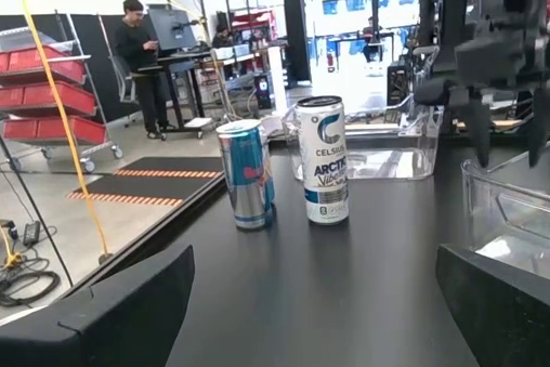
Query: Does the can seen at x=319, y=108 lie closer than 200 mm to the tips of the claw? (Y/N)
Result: N
